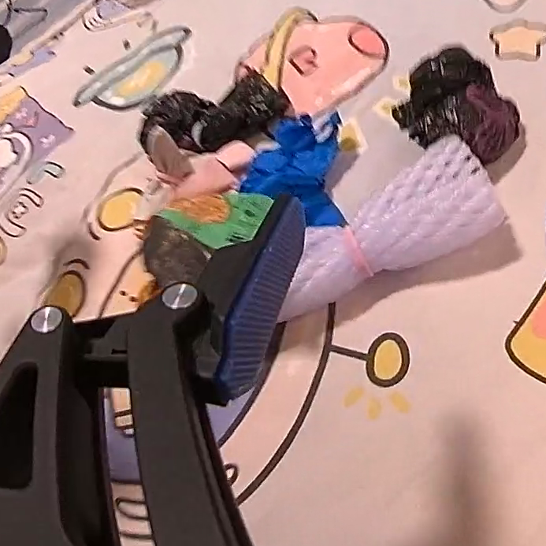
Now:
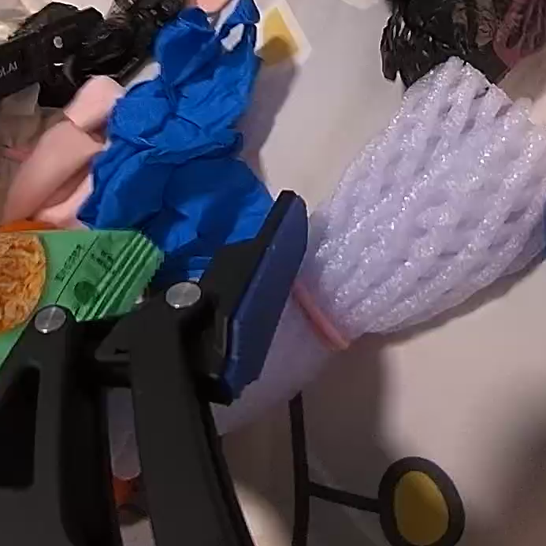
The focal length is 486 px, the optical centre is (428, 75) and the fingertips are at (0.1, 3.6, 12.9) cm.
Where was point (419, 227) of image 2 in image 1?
[416, 221]
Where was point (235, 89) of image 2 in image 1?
[325, 157]
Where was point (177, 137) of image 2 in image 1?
[292, 173]
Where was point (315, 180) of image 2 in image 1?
[362, 205]
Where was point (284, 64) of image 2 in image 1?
[352, 151]
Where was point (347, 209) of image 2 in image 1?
[378, 206]
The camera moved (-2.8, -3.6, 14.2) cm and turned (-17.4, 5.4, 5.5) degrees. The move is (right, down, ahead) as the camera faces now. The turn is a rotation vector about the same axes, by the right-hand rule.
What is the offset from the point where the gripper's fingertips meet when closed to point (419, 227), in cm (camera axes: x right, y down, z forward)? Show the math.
Match in image 1: (416, 221)
Lens distortion: small
With the camera's turn undone = (416, 221) rotated by (17.4, -5.4, -5.5) degrees = (378, 72)
Shift in y = 72 - 227 = -155 px
Pixels from centre = 72 - 75 = -3 px
Depth = (focal length * move down - pixels from centre * move ahead) / shift = (486 * (-3.6) - (-3) * 14.2) / (-155) = (-1749.6 - (-42.6)) / (-155) = -1707 / (-155) = 11.0 cm
Right of the camera: about -0.2 cm
Down from the camera: about 3.6 cm
Offset = (right, down, depth) - fingertips = (-0.2, 3.6, 11.0) - (0.1, 3.6, 12.9) = (-0.3, 0.0, -1.9) cm
Between the fingers? yes
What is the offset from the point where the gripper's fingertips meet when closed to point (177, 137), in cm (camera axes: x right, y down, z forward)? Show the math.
Match in image 1: (292, 173)
Lens distortion: noticeable, but triangulation still works here
With the camera's turn undone = (292, 173) rotated by (17.4, -5.4, -5.5) degrees = (247, 40)
Shift in y = 40 - 137 = -97 px
Pixels from centre = 40 - 75 = -35 px
Depth = (focal length * move down - pixels from centre * move ahead) / shift = (486 * (-3.6) - (-35) * 14.2) / (-97) = (-1749.6 - (-497)) / (-97) = -1252.6 / (-97) = 12.9 cm
Right of the camera: about -7.4 cm
Down from the camera: about 1.8 cm
Offset = (right, down, depth) - fingertips = (-7.4, 1.8, 12.9) - (0.1, 3.6, 12.9) = (-7.5, -1.8, 0.0) cm
Between the fingers? no
